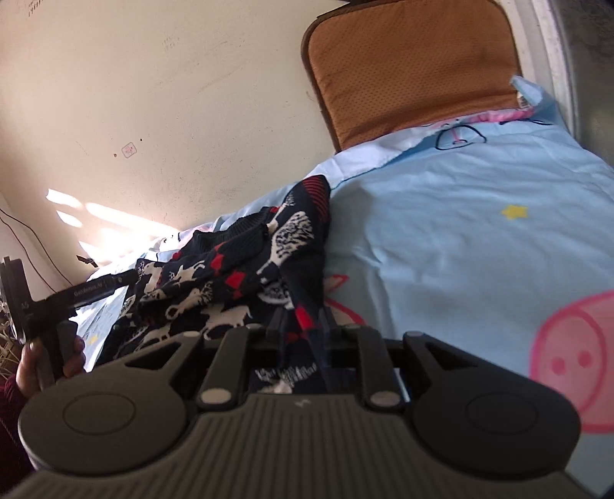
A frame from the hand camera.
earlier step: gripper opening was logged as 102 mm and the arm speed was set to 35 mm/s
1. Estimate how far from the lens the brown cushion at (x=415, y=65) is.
34.4 cm, roughly.
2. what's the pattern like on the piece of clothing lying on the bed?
it has a dark base with patches of red and a pale grey or whitish pattern.
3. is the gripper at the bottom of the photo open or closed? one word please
open
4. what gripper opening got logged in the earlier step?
the gripper opening was logged as 102 mm.
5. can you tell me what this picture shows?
a black gripper is facing a dark patterned garment on a bed with a light blue printed sheet, with a brown padded panel behind it and a hand holding another black device on the left.
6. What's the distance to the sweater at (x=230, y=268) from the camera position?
29.3 cm from the camera.
